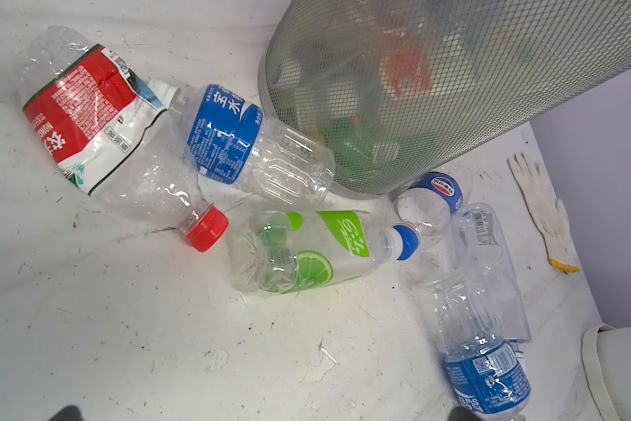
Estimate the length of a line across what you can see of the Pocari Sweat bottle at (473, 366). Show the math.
Actual span ~ 6.4 cm
Edges: (449, 379), (512, 348)
Span in the image = sqrt((512 - 449)**2 + (379 - 348)**2) = 70 px
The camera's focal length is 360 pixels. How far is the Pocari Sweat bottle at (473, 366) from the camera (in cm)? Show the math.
Distance from the camera = focal length * actual span / span in the image = 360 * 6.4 / 70 = 32.9 cm
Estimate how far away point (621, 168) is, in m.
0.666
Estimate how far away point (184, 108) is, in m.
0.270
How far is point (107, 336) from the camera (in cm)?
23.2
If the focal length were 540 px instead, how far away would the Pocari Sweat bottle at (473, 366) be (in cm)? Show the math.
Distance from the camera = focal length * actual span / span in the image = 540 * 6.4 / 70 = 49.4 cm
